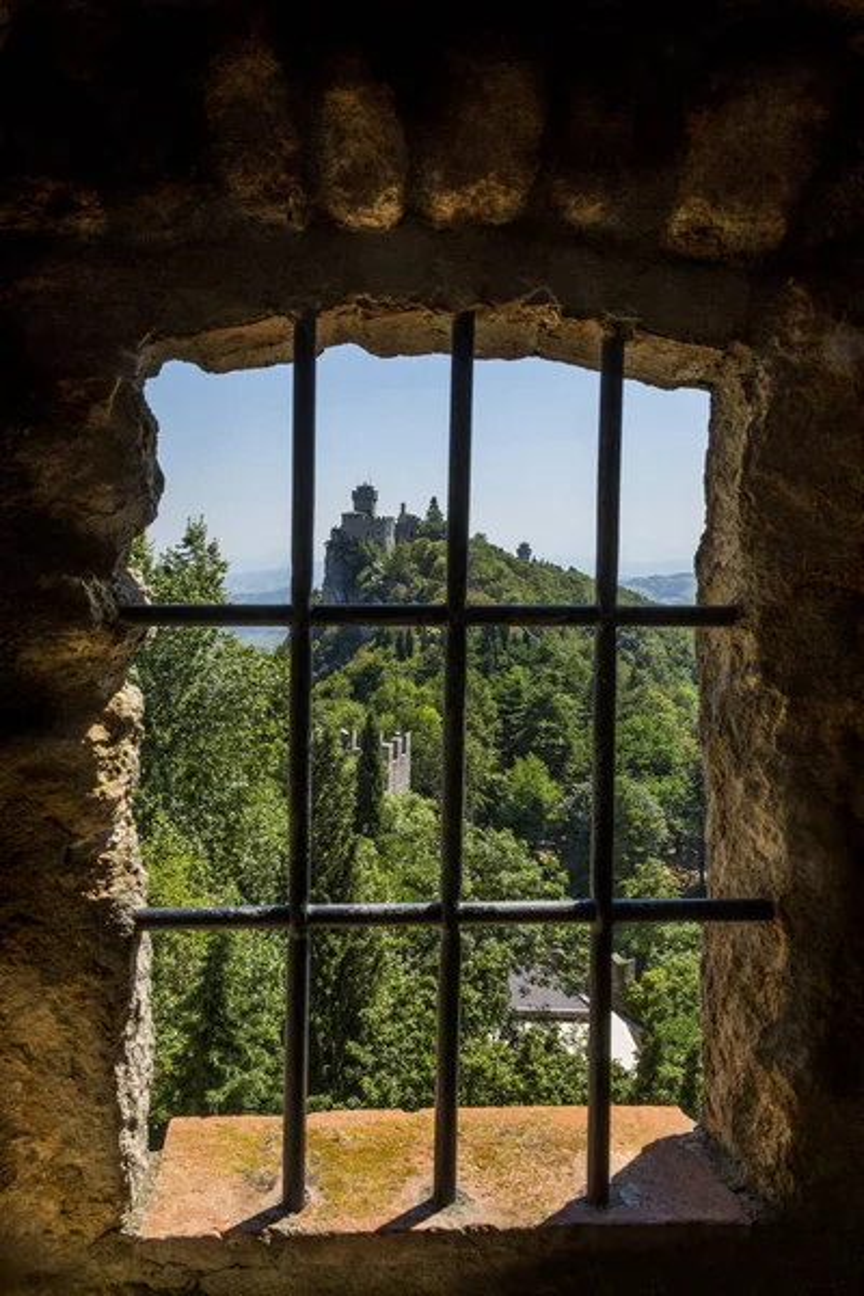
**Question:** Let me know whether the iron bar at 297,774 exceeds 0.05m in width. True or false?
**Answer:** False.

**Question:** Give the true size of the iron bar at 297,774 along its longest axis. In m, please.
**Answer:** 0.99m.

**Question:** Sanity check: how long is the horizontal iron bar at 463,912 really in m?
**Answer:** 0.72m.

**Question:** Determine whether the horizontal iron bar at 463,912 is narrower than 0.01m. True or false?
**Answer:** False.

